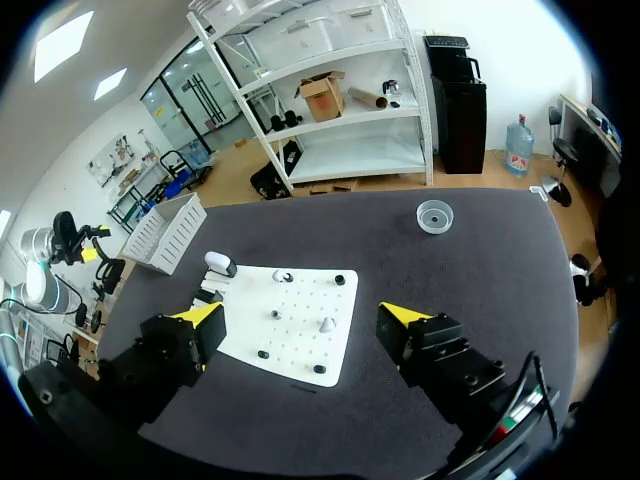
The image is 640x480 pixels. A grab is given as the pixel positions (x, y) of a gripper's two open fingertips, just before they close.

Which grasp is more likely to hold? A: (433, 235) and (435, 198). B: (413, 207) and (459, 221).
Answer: B

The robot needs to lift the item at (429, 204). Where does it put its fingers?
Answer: [[411, 211], [458, 219]]

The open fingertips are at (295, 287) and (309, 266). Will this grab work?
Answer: No

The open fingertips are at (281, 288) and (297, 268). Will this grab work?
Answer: Yes

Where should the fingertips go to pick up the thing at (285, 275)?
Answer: [[271, 274], [298, 279]]

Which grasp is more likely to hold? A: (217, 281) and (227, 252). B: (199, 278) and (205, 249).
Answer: A

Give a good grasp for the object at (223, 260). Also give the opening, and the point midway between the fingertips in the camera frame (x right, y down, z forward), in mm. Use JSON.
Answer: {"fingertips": [[214, 282], [232, 251]], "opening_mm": 67, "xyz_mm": [-152, 60, 357]}

